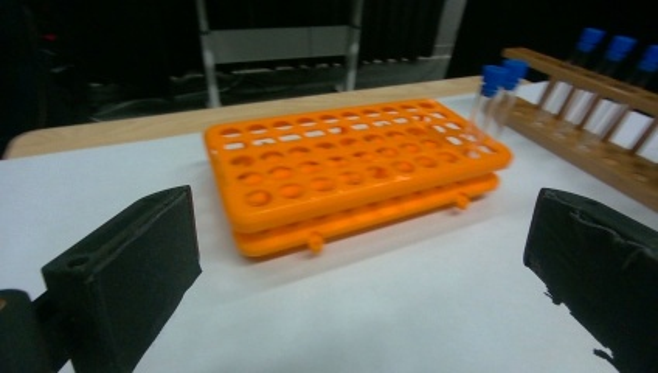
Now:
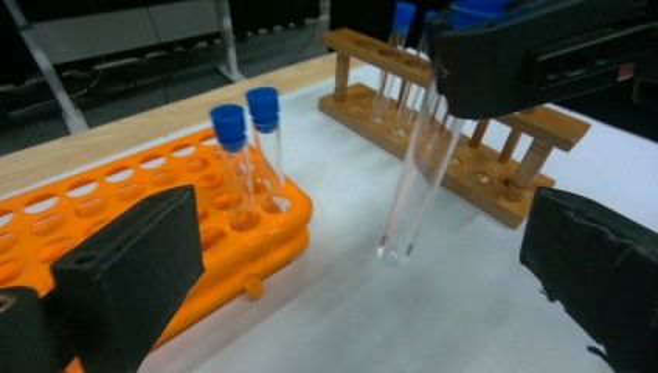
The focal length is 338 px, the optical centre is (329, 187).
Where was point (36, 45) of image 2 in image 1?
[208, 47]
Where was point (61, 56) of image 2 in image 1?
[223, 58]
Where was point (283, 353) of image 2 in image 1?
[482, 248]
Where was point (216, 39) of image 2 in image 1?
[335, 63]
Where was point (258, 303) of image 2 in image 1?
[456, 218]
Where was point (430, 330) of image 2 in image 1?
hidden
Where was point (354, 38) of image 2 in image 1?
[533, 54]
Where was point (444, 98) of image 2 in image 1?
moved
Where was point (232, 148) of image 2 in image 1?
[489, 94]
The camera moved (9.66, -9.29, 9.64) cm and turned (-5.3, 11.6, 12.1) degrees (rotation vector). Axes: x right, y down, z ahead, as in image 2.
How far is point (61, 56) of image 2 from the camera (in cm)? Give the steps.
Same point in image 1: (223, 58)
Lens distortion: small
Without the rotation = (223, 58) rotated by (5.3, -11.6, -12.1) degrees = (103, 42)
Shift in x = 103 − 61 = 42 px
Pixels from centre = 103 − 329 = -226 px
Depth = (focal length × move right − pixels from centre × move ahead) / shift = (338 × 9.66 − (-226) × 9.64) / 42 = (3265.08 − (-2178.64)) / 42 = 5443.72 / 42 = 129.6 cm
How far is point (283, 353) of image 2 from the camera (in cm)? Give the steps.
Same point in image 1: (482, 248)
Lens distortion: small
Without the rotation = (482, 248) rotated by (5.3, -11.6, -12.1) degrees = (410, 189)
Shift in y = 189 − 353 = -164 px
Pixels from centre = 189 − 187 = 2 px
Depth = (focal length × move down − pixels from centre × move ahead) / shift = (338 × (-9.29) − 2 × 9.64) / (-164) = (-3140.02 − 19.28) / (-164) = -3159.3 / (-164) = 19.3 cm
